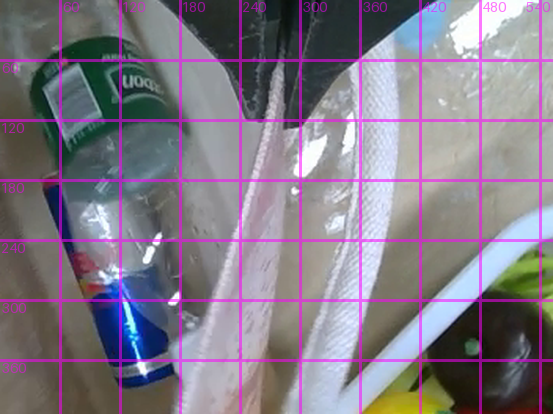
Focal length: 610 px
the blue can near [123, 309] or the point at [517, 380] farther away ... The blue can near [123, 309]
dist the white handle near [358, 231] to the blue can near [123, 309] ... 8.4 inches
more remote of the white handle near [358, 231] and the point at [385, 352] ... The point at [385, 352]
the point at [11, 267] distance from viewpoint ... 14.0 inches
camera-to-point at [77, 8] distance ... 12.5 inches
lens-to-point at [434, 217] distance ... 14.8 inches
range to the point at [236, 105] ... 14.2 inches
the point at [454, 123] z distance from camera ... 14.3 inches
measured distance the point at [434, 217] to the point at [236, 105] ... 5.4 inches
